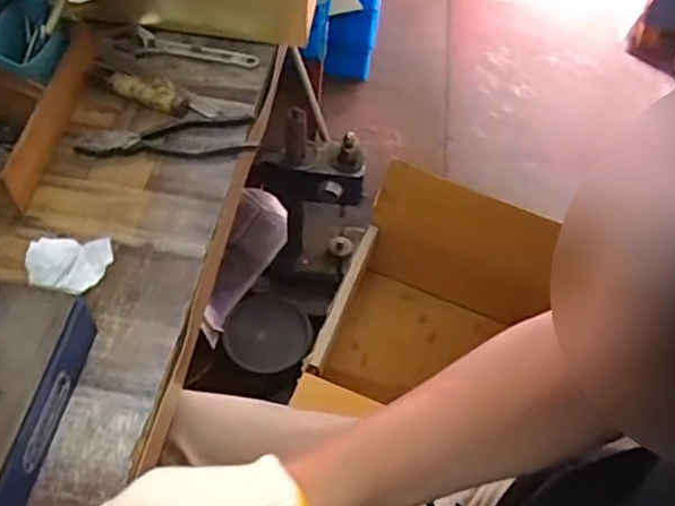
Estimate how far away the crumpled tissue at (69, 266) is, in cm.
51.8
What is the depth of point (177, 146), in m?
0.599
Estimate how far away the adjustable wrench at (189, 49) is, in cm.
67.6
